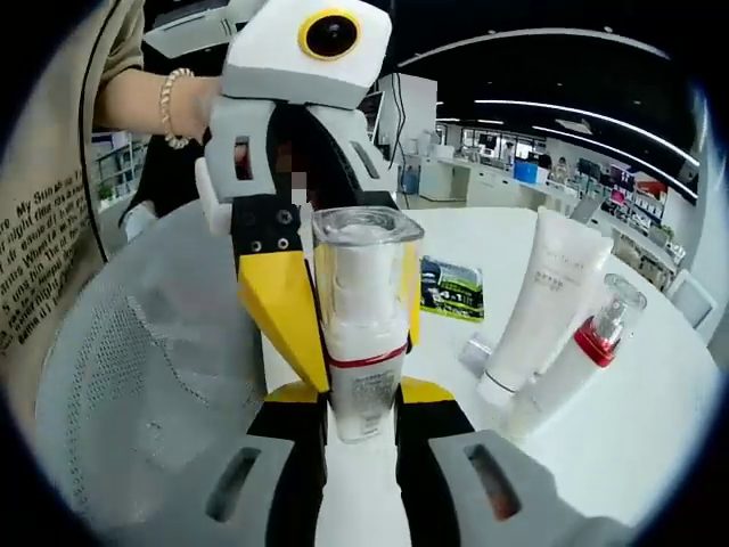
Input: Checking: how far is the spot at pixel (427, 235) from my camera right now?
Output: Roughly 0.559 metres.
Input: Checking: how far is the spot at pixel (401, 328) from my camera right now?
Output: Roughly 0.074 metres.
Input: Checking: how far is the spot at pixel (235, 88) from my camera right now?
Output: Roughly 0.072 metres.
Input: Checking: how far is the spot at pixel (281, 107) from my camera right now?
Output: Roughly 0.094 metres.
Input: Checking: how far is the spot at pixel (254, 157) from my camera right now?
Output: Roughly 0.078 metres.
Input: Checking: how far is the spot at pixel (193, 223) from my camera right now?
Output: Roughly 0.262 metres.
